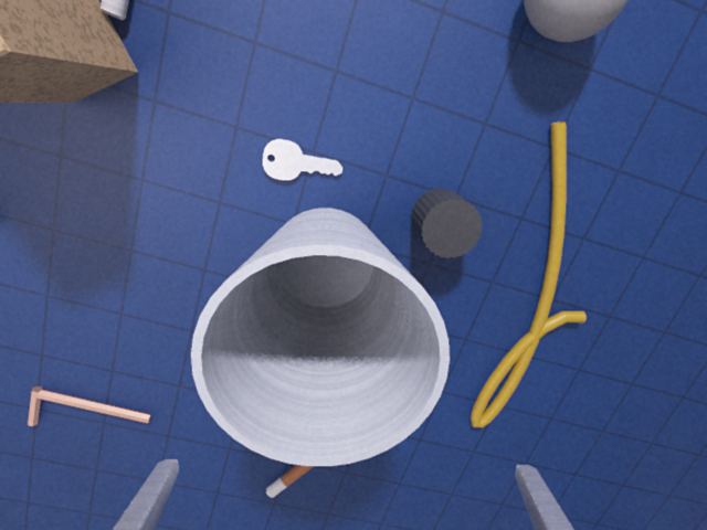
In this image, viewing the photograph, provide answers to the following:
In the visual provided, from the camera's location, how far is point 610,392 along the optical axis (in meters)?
0.271

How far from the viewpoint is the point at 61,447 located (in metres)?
0.264

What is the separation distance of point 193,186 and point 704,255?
0.907 feet

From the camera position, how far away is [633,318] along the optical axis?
253 mm

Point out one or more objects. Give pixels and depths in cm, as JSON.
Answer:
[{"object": "hex key", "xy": [78, 403], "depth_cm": 24.8}, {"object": "cup", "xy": [320, 346], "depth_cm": 20.6}, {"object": "cap", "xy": [446, 222], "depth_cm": 19.9}]

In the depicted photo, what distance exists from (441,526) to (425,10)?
0.317 metres

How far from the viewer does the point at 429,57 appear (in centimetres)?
19.9

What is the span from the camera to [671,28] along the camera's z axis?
20.0 cm

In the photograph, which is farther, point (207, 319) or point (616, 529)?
point (616, 529)

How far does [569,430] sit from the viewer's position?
280mm

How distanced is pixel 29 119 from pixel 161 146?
59 millimetres

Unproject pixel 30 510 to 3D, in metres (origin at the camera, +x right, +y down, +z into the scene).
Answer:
(-0.208, 0.158, 0.280)

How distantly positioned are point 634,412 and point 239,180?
279 millimetres

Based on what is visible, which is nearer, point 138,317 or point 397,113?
point 397,113

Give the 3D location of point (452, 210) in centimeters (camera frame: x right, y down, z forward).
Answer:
(4.5, -2.5, 19.7)

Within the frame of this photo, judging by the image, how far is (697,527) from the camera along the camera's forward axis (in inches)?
12.52

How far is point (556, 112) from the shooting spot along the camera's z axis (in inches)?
8.28

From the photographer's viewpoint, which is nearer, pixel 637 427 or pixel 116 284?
pixel 116 284
